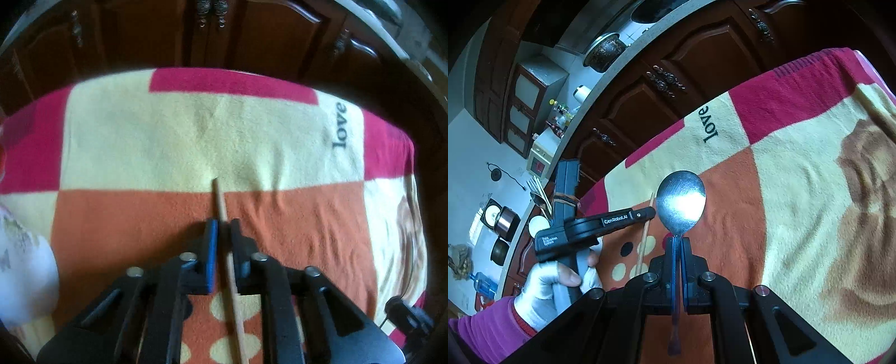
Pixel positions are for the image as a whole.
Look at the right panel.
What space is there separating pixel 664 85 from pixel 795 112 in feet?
1.770

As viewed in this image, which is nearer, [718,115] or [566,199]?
[566,199]

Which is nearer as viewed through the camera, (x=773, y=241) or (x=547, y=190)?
(x=773, y=241)

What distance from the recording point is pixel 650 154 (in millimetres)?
307

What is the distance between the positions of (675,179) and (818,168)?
14.0 cm

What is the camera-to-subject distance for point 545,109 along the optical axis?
1051 millimetres

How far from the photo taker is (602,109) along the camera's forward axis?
65.0 centimetres

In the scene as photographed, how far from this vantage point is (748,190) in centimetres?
17.4

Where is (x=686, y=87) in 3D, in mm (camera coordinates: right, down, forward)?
(46, -413, 543)

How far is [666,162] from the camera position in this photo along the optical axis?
28.5cm

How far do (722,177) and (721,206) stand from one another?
4.2 cm

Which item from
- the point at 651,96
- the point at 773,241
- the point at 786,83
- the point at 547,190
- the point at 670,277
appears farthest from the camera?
the point at 547,190

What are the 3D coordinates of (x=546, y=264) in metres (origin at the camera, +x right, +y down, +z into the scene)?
(-0.134, 0.069, 0.137)

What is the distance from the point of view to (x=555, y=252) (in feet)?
0.450

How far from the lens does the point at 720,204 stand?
0.192m

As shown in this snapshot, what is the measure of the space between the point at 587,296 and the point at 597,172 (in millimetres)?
1068

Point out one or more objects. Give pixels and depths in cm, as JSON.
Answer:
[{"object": "metal spoon", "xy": [681, 201], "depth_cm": 12.5}]

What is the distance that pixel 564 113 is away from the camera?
87.3 cm
